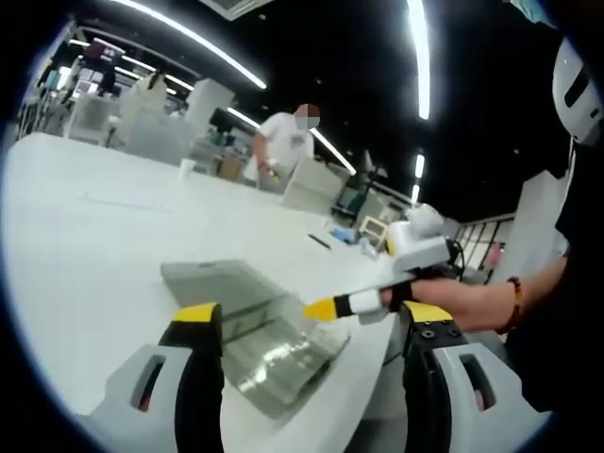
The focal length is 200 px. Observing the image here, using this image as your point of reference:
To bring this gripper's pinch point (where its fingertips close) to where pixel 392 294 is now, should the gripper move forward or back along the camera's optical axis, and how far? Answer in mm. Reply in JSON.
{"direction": "forward", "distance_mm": 64}

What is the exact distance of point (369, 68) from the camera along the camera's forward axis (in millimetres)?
2289

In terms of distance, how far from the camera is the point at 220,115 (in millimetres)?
3149

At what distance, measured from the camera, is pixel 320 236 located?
0.98 m

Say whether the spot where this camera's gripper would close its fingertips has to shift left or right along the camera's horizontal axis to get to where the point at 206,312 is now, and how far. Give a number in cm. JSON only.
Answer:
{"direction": "left", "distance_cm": 5.2}

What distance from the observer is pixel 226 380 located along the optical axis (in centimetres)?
14.3

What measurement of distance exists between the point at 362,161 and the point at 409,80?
159.2cm

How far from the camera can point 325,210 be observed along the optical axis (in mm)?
1747

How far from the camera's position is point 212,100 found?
3895mm

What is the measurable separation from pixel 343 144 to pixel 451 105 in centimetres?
350.1

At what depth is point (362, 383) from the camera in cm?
20.9

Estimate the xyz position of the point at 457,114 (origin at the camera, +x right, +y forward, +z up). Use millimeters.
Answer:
(2256, 2136, 1605)

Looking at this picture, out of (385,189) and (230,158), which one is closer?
(230,158)

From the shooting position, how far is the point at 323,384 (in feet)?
0.63

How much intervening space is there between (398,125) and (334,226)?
3.14m

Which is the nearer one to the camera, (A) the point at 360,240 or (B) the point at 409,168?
(A) the point at 360,240

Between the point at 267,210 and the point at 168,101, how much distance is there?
515.3 cm

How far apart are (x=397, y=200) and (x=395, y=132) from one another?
2.51m

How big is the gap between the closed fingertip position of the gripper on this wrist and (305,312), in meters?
0.11

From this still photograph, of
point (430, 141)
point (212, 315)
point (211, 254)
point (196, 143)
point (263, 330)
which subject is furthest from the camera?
point (430, 141)

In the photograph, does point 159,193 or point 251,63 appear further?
point 251,63

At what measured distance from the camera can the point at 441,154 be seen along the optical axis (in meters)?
3.40

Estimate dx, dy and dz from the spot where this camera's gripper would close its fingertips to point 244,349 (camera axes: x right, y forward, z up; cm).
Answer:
(-7.7, 7.4, -10.9)

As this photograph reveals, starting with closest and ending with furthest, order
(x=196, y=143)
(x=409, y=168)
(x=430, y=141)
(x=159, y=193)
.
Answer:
(x=159, y=193) < (x=196, y=143) < (x=430, y=141) < (x=409, y=168)

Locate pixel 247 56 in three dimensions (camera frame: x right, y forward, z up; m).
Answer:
(-1.223, 2.822, 3.205)

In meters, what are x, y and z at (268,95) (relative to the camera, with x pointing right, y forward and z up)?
(-1.023, 4.200, 3.044)

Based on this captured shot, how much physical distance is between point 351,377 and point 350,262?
568mm
